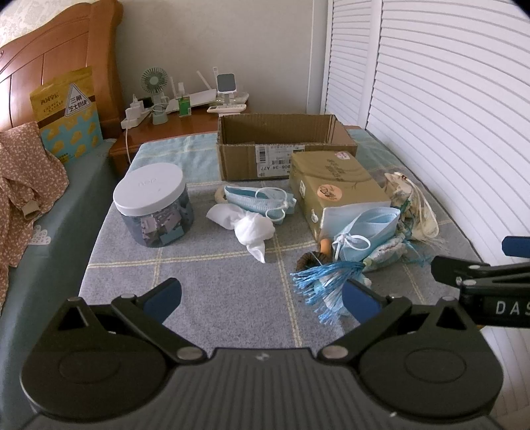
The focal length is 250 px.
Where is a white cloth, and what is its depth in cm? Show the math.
Position in the image: (251, 227)
Edge pixels: (236, 237), (256, 213)
Size in pixels = √((256 − 236)² + (237 − 213)²) = 31 px
Physical size ≈ 3.6 cm
Distance = focal length × physical size / size in pixels = 250 × 3.6 / 31 = 29.0 cm
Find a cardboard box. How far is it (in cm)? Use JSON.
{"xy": [332, 187], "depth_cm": 28.3}
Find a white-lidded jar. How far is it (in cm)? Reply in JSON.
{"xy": [151, 200], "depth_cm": 25.9}
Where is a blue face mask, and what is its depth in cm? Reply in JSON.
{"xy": [376, 224], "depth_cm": 26.0}
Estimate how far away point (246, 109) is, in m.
0.86
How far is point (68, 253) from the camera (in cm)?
47.0
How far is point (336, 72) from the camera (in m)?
0.80
